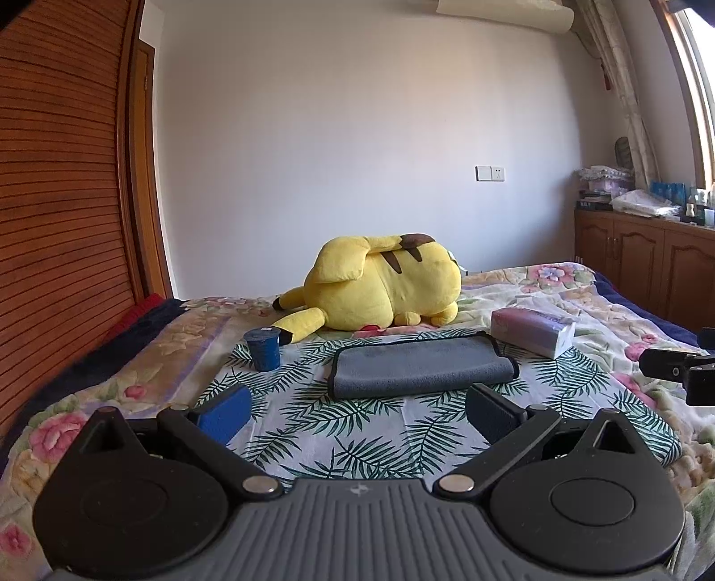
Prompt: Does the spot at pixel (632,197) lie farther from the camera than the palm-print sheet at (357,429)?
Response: Yes

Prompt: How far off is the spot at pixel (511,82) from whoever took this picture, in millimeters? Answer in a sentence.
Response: Measured from the camera, the spot at pixel (511,82) is 1450 mm away.

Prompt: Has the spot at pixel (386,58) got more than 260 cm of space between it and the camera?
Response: No

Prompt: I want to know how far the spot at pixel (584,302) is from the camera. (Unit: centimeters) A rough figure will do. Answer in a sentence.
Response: The distance from the camera to the spot at pixel (584,302) is 81 cm.

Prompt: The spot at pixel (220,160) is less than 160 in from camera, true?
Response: Yes

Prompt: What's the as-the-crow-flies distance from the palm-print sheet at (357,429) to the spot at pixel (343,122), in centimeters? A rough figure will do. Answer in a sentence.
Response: The distance from the palm-print sheet at (357,429) to the spot at pixel (343,122) is 163 cm.

